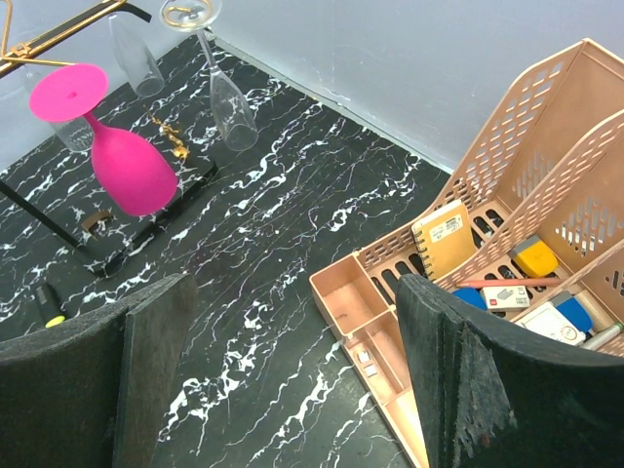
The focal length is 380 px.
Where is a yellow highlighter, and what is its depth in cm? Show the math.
Pixel: (531, 253)
Endpoints: (522, 269), (548, 247)
Size in the image = sqrt((548 - 522)^2 + (269 - 247)^2) = 34 px
Physical size: about 4.8 cm
Depth = focal length * physical size / size in the image = 380 * 4.8 / 34 = 53.6 cm
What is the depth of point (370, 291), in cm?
47.9
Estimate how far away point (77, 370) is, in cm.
7.5
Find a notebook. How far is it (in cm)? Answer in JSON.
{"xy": [443, 234], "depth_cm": 49.8}
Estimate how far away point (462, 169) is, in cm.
43.9
